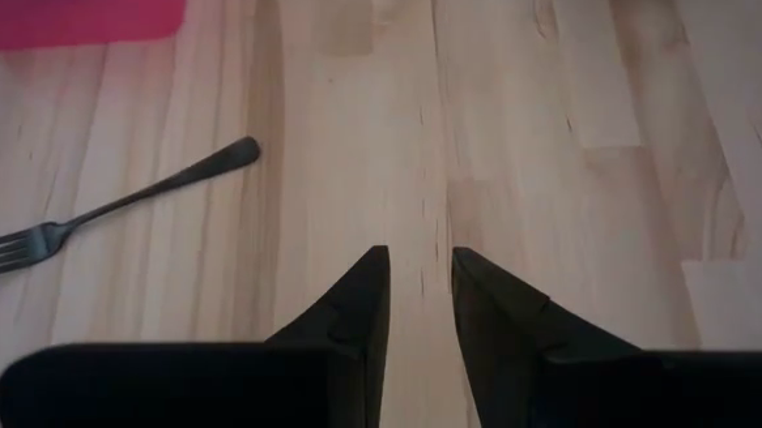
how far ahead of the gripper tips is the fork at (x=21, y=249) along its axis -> around 6 in
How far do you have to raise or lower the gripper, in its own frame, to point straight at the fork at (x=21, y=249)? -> 3 in down
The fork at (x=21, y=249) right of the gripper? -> no
